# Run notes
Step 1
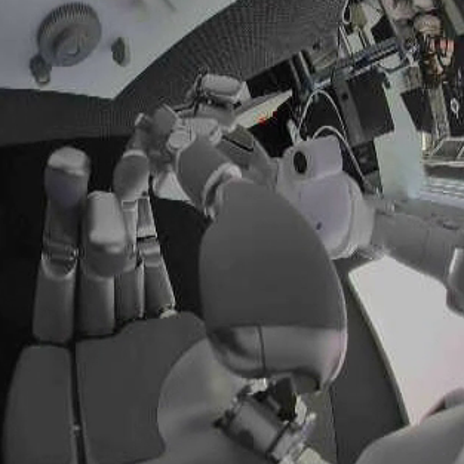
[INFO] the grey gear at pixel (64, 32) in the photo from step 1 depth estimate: 3.3in
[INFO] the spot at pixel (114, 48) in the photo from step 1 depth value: 5.9in
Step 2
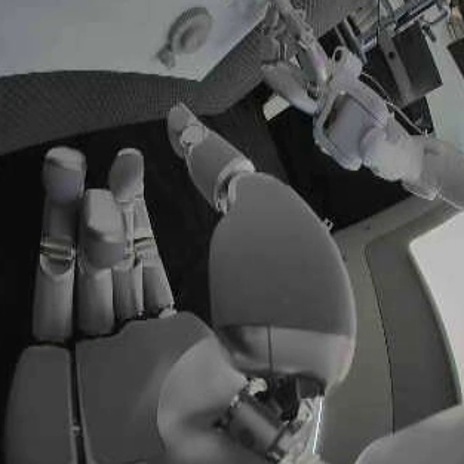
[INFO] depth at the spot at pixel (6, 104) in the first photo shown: 3.9in
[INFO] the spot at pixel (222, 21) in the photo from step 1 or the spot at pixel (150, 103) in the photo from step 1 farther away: the spot at pixel (150, 103) in the photo from step 1
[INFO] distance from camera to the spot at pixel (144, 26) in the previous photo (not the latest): 6.1in
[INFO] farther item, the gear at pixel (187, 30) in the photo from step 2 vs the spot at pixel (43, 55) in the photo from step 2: the gear at pixel (187, 30) in the photo from step 2
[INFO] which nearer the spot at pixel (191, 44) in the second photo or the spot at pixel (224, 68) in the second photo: the spot at pixel (191, 44) in the second photo
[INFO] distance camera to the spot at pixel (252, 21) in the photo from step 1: 10.4in
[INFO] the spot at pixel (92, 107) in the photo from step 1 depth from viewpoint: 9.6in
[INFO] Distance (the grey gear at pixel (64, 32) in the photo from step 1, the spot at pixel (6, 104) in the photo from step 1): 4.6in
